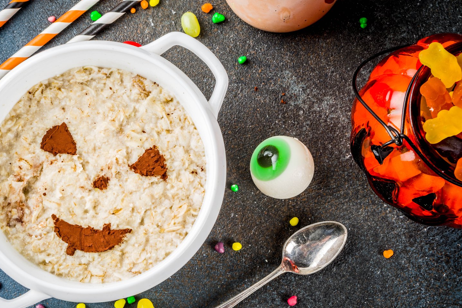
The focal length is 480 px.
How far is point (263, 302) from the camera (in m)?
0.287
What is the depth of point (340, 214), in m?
0.285
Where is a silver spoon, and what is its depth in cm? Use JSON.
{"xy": [293, 260], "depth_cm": 28.0}
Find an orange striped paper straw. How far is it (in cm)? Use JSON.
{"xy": [10, 63], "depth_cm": 27.9}
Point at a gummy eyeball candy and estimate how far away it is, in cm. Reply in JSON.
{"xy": [281, 166], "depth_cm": 26.2}
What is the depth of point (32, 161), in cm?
25.2
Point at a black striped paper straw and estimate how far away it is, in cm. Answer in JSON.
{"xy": [80, 37], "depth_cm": 28.0}
